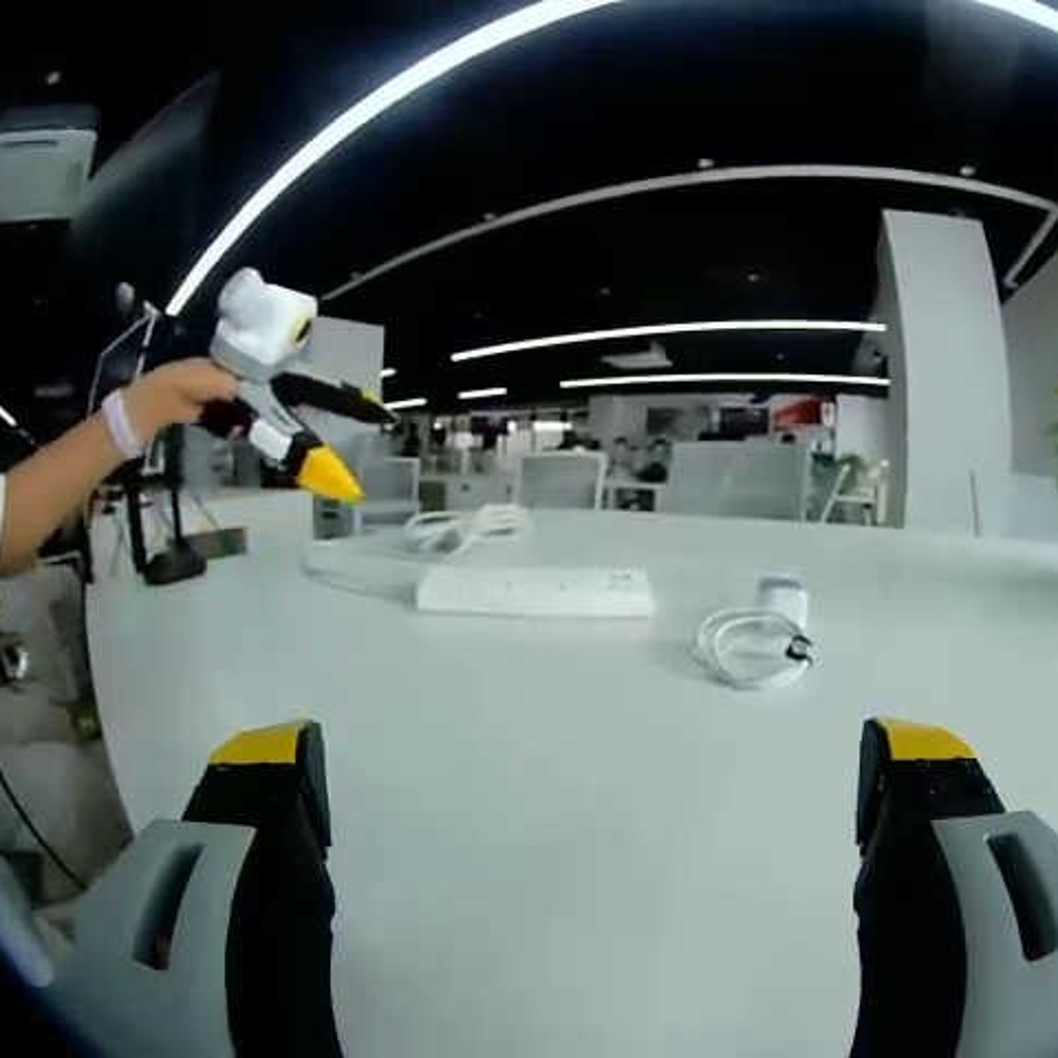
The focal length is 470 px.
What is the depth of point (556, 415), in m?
5.08
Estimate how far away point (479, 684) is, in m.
0.26
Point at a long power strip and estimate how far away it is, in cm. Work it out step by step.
Position in the image: (450, 589)
Edges: (417, 589), (651, 595)
Size in pixels = sqrt((651 - 417)^2 + (595 - 589)^2) = 234 px
True size: about 20.3 cm
Distance = focal length * true size / size in pixels = 470 * 20.3 / 234 = 40.8 cm
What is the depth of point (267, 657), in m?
0.26
